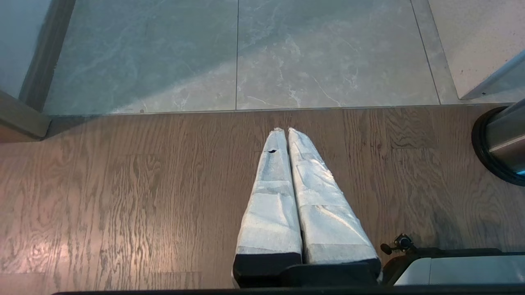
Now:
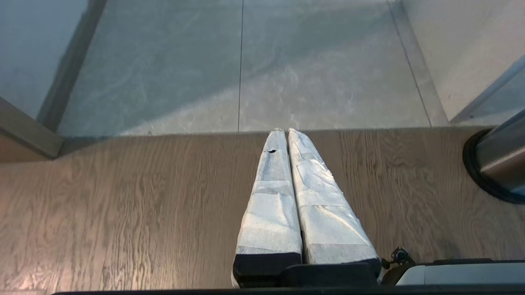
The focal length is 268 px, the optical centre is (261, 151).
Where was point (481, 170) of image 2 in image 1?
[490, 151]
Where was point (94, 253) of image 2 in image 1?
[90, 237]
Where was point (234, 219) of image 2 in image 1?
[233, 202]
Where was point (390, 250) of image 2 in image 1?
[392, 234]
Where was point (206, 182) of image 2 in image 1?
[203, 164]
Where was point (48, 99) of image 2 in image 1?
[30, 74]
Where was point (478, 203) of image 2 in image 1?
[484, 185]
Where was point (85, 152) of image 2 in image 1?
[75, 132]
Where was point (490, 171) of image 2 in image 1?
[499, 152]
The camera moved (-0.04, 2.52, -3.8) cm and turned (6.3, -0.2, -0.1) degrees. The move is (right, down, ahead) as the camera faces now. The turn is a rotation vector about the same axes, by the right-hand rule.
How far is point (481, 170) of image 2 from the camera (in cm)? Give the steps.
Same point in image 1: (490, 151)
Lens distortion: small
With the camera's turn undone = (490, 151) rotated by (-6.3, 0.2, 0.1) degrees = (493, 181)
Parallax in x = 493 - 481 = 12 px
Pixels from centre = 493 - 261 = 232 px
Depth = (focal length · move right - pixels from centre · move ahead) / parallax = (268 · (-0.04) - 232 · (-3.8)) / 12 = (-10.72 - (-881.6)) / 12 = 870.88 / 12 = 72.6 cm
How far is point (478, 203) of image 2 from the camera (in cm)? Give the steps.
Same point in image 1: (484, 185)
Lens distortion: small
With the camera's turn undone = (484, 185) rotated by (-6.3, 0.2, 0.1) degrees = (490, 216)
Parallax in y = 216 - 203 = 13 px
Pixels from centre = 216 - 151 = 65 px
Depth = (focal length · move down - pixels from centre · move ahead) / parallax = (268 · 2.52 - 65 · (-3.8)) / 13 = (675.36 - (-247)) / 13 = 922.36 / 13 = 71.0 cm
